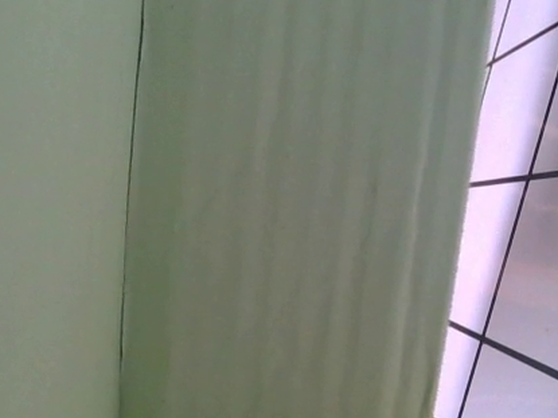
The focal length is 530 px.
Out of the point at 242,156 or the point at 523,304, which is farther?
the point at 523,304

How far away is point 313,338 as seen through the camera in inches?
2.50

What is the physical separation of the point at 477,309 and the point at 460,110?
0.298 meters

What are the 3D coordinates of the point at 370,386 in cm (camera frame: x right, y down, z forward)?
(1.1, 2.2, 6.4)

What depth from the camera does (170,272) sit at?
63 millimetres

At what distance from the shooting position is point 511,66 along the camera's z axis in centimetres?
39.0

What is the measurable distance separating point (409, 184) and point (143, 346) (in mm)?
38

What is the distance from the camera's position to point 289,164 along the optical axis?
63 millimetres

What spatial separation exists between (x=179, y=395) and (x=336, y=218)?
29mm

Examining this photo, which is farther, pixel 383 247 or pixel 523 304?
pixel 523 304

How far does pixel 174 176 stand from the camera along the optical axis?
0.063 meters

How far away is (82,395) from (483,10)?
0.214ft

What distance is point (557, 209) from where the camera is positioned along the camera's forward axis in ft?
0.938

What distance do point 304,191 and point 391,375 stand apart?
25 millimetres

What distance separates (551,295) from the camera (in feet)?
0.881

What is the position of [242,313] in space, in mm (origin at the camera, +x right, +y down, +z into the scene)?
(-4, 13, 63)

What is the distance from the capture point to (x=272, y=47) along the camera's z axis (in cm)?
6.2

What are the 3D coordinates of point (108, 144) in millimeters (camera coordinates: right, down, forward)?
(-19, -7, 60)

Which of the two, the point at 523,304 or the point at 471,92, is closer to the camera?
the point at 471,92

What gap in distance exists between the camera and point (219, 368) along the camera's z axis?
0.207 ft
